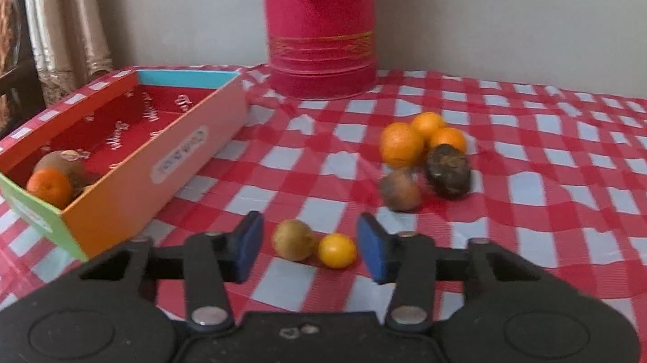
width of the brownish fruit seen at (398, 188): 25 millimetres.
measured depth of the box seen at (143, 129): 365 millimetres.
